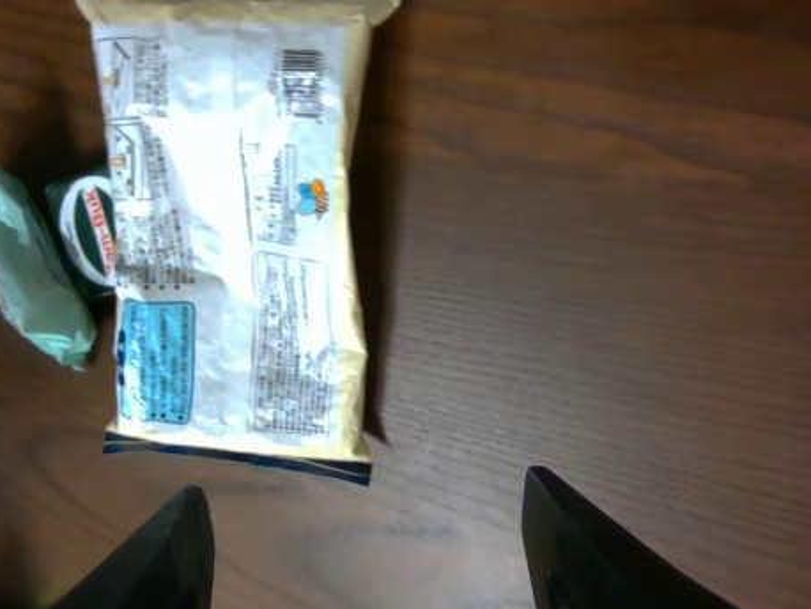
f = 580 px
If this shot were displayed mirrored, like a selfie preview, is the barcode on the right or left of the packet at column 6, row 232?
left
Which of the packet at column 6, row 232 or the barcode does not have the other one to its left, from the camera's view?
the packet
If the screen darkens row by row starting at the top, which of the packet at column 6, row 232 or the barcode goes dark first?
the barcode
